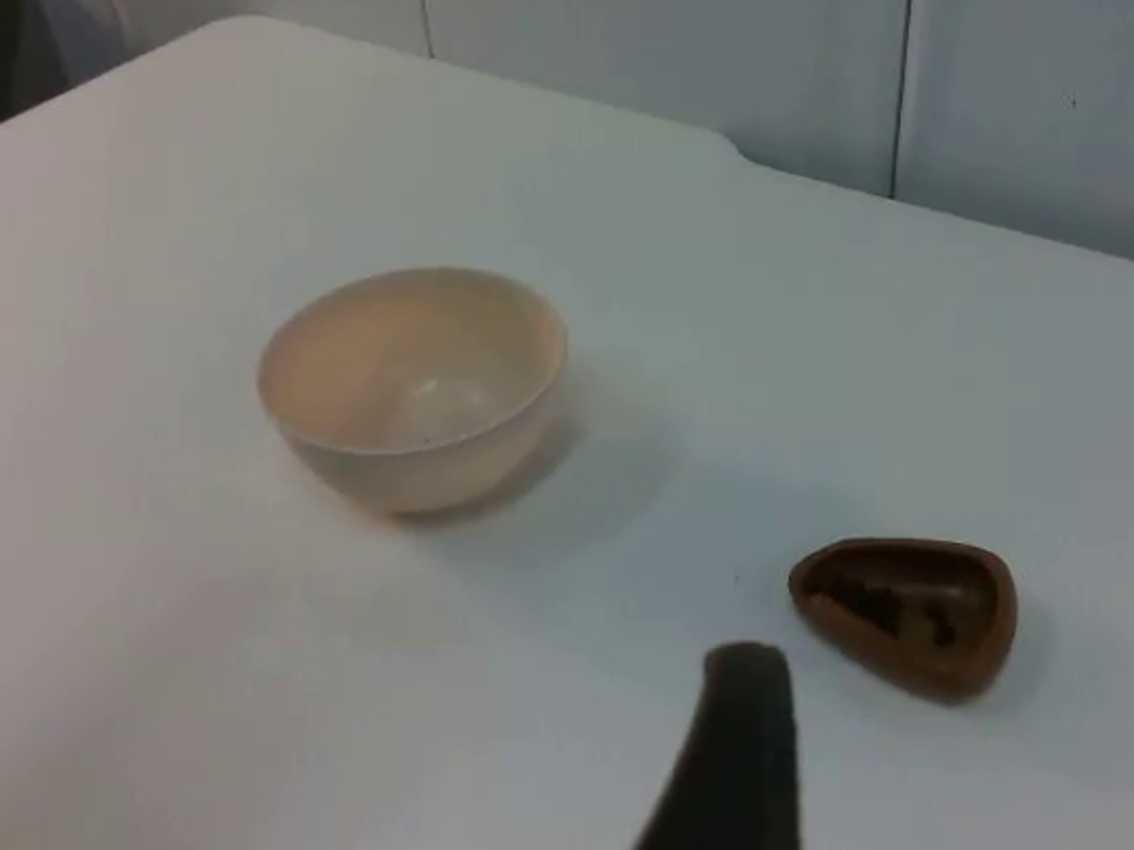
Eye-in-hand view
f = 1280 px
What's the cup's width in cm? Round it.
approx. 6 cm
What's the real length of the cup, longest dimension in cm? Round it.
approx. 9 cm
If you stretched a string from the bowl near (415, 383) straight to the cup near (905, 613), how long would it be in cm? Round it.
approx. 28 cm
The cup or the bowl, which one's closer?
the cup
